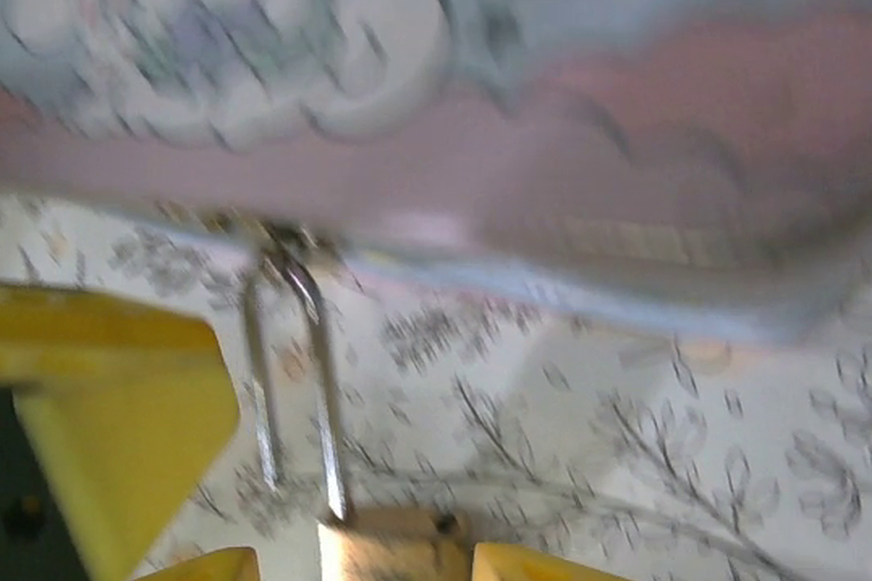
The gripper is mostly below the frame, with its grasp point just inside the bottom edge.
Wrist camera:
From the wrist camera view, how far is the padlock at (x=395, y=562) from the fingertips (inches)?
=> 1.2 in
